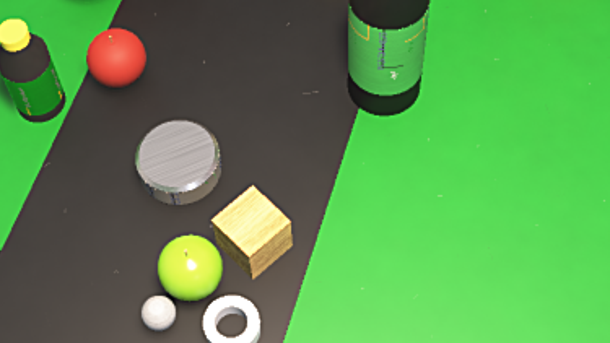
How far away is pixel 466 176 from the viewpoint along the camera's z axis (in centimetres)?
112.2

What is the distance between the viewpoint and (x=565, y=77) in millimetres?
1177

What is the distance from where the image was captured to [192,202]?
1.107 meters

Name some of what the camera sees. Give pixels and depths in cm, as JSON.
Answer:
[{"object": "bottle", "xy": [28, 72], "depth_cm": 108.7}, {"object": "cube", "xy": [252, 231], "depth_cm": 103.6}]

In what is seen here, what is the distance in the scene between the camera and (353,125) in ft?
3.786

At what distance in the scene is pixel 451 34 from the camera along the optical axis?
1.207 m

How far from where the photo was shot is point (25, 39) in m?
1.066

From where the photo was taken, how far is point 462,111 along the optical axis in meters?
1.159

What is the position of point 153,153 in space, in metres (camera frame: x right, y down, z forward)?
(-0.152, -0.018, 1.101)

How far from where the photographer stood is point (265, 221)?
1.041 meters
